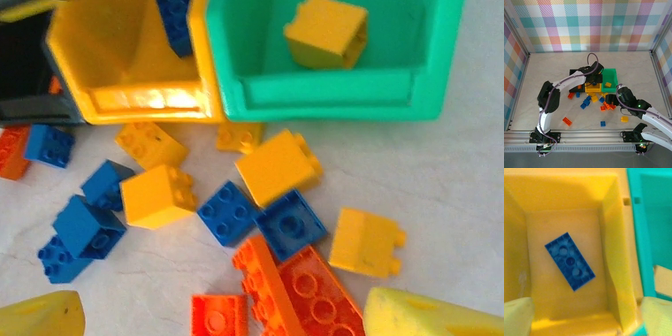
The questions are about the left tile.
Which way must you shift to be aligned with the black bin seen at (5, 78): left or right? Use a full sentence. To center on the black bin seen at (5, 78), the arm must translate left.
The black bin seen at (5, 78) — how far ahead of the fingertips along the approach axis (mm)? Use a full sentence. To be level with the black bin seen at (5, 78), the gripper must still advance 266 millimeters.
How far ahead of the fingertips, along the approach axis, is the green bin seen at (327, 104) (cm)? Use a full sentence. The along-axis distance from the fingertips to the green bin seen at (327, 104) works out to 12.7 centimeters.
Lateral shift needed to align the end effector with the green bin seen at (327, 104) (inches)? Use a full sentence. Compared with the fingertips, the green bin seen at (327, 104) sits off to the side by 2.4 inches right.
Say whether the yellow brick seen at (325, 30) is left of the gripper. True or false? False.
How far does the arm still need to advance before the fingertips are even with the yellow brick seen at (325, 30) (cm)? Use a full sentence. The fingertips would draw even with the yellow brick seen at (325, 30) after a forward move of 15.9 centimeters.
